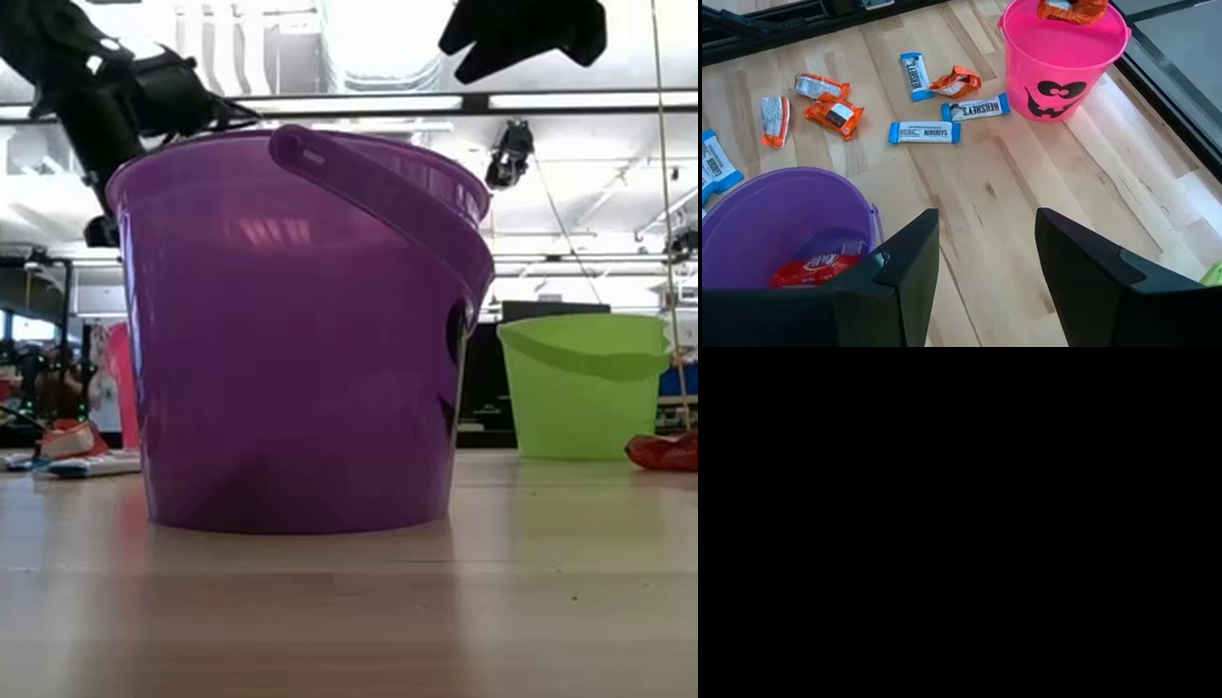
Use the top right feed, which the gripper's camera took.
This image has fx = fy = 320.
<question>Along the approach direction, how far must the gripper still advance to reach the purple cup at pixel 718,216 (cm)?</question>
<answer>Looks like 13.1 cm.</answer>
<question>How far across, left or right, is the purple cup at pixel 718,216 from the jaws (cm)?</question>
<answer>21.7 cm left, approximately.</answer>
